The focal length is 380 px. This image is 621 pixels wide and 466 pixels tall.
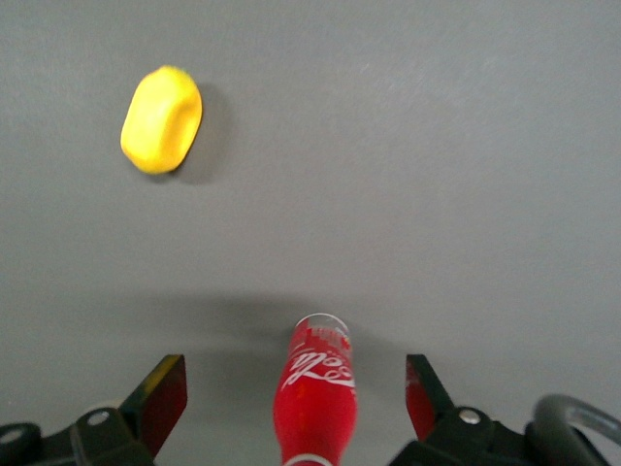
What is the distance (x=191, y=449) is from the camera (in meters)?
0.346

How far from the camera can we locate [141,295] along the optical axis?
12.97 inches

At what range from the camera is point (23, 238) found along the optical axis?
326mm

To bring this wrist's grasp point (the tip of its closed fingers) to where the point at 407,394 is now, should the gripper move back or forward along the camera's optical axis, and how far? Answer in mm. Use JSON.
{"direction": "back", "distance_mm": 20}

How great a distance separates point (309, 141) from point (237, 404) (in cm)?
24.3

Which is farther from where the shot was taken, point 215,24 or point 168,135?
point 215,24

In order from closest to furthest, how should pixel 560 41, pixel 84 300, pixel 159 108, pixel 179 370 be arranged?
1. pixel 179 370
2. pixel 159 108
3. pixel 560 41
4. pixel 84 300

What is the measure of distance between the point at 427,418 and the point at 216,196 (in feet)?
0.838

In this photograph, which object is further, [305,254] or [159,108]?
[305,254]

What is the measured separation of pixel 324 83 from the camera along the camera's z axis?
0.306 meters

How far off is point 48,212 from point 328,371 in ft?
0.916

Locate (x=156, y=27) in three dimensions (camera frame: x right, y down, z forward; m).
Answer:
(-0.129, -0.169, 0.303)

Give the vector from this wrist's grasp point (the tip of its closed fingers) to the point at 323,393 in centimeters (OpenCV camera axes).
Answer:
(1.4, 3.4, 4.9)

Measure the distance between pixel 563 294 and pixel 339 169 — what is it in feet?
0.732

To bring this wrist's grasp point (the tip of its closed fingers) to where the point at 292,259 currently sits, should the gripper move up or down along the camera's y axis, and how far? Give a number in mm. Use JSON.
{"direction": "up", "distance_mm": 31}

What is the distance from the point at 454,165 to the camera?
0.311 metres

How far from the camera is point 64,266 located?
1.076ft

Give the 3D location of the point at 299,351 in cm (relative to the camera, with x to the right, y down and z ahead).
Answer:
(-1.0, 8.0, 25.2)

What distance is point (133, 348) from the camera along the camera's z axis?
13.20 inches

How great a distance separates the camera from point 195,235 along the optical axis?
0.322m

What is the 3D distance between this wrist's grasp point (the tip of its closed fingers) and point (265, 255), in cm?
17.5

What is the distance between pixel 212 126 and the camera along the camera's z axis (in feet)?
1.020

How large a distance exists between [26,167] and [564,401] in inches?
20.26

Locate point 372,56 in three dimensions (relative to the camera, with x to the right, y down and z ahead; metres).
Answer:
(0.046, -0.144, 0.302)

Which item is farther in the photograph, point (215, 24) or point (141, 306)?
point (141, 306)

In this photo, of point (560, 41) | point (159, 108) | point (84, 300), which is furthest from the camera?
point (84, 300)
